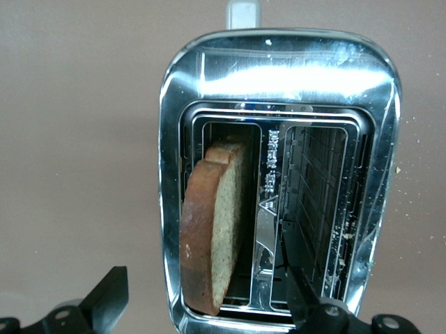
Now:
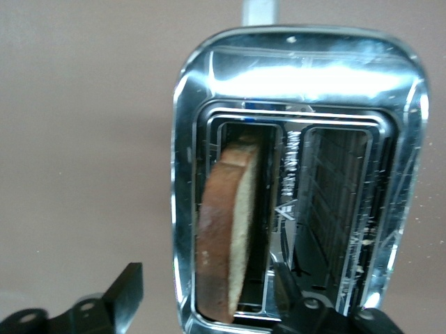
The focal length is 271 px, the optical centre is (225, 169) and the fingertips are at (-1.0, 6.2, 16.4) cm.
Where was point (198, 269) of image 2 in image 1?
[182, 262]
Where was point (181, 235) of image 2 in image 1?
[169, 231]
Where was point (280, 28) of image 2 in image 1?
[258, 32]
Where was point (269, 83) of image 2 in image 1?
[249, 83]
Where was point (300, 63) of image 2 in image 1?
[277, 64]
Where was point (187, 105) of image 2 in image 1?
[172, 106]
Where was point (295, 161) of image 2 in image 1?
[275, 158]
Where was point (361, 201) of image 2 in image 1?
[340, 196]
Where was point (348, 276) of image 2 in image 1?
[330, 269]
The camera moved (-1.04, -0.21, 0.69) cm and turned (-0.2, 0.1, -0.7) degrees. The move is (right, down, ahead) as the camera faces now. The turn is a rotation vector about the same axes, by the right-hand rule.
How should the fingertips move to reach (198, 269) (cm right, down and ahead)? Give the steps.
Match in image 1: (182, 262)
Lens distortion: small
Without the rotation = (182, 262) rotated by (0.2, -0.1, 0.7) degrees = (180, 260)
Disparity in x = 180 - 198 = -18 px
Pixels from centre = 180 - 225 = -45 px
Depth = (focal length × move right - pixels from centre × move ahead) / disparity = (271 × (-1.04) - (-45) × 0.69) / (-18) = (-281.84 - (-31.05)) / (-18) = -250.79 / (-18) = 13.9 cm
Right of the camera = (x - centre x) × depth / focal length = (198 - 225) × 13.9 / 271 = -1.4 cm
Down from the camera = (y - centre y) × depth / focal length = (269 - 169) × 13.9 / 271 = 5.1 cm
From the fingertips = (right, down, depth) - fingertips = (-1.4, 5.1, 13.9) - (-1.0, 6.2, 16.4) = (-0.4, -1.1, -2.5) cm
Between the fingers? maybe
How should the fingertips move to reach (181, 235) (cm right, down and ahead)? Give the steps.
Match in image 1: (169, 231)
Lens distortion: small
Without the rotation = (169, 231) rotated by (0.2, -0.1, 0.7) degrees = (168, 229)
Disparity in x = 168 - 181 = -13 px
Pixels from centre = 168 - 225 = -57 px
Depth = (focal length × move right - pixels from centre × move ahead) / disparity = (271 × (-1.04) - (-57) × 0.69) / (-13) = (-281.84 - (-39.33)) / (-13) = -242.51 / (-13) = 18.7 cm
Right of the camera = (x - centre x) × depth / focal length = (181 - 225) × 18.7 / 271 = -3.0 cm
Down from the camera = (y - centre y) × depth / focal length = (235 - 169) × 18.7 / 271 = 4.6 cm
From the fingertips = (right, down, depth) - fingertips = (-3.0, 4.6, 18.7) - (-1.0, 6.2, 16.4) = (-2.0, -1.6, 2.3) cm
Between the fingers? no
